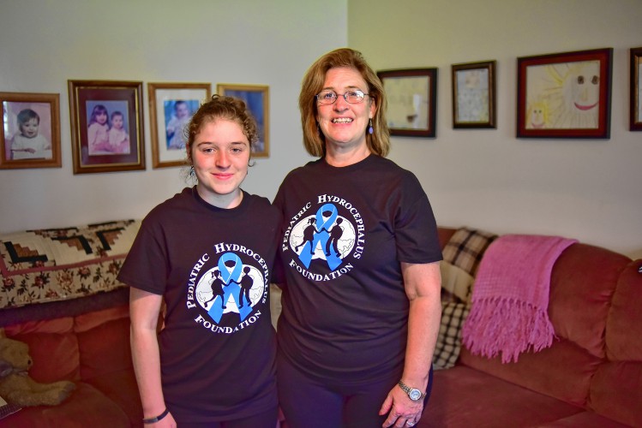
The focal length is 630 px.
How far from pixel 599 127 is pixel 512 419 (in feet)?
3.99

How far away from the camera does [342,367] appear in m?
1.56

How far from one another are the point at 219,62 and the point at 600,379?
7.52 feet

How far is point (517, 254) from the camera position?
2.60 meters

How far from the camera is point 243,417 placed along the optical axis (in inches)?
60.6

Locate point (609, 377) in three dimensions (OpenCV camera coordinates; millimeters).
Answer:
(1038, 592, 2254)

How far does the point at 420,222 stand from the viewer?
1.53 metres

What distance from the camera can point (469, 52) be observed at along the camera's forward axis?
9.92ft

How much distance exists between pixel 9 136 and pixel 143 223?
1481 mm

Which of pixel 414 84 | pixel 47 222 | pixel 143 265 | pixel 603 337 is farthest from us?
pixel 414 84

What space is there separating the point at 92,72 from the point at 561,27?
2055 mm

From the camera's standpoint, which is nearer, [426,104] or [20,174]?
[20,174]

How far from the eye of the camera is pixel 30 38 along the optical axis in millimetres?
2633

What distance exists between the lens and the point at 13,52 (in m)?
2.60

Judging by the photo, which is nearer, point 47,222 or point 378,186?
point 378,186

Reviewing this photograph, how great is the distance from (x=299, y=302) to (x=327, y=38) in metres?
2.39

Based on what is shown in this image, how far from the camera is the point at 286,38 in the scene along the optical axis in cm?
349

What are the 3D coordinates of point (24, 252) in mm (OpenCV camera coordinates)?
(-1177, 155, 2480)

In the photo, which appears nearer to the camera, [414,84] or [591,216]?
[591,216]

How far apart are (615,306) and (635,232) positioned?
377 millimetres

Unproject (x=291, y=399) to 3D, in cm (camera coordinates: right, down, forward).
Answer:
(-8, 48, 163)

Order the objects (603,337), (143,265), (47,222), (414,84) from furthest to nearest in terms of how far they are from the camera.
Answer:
(414,84) → (47,222) → (603,337) → (143,265)

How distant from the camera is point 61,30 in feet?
8.87
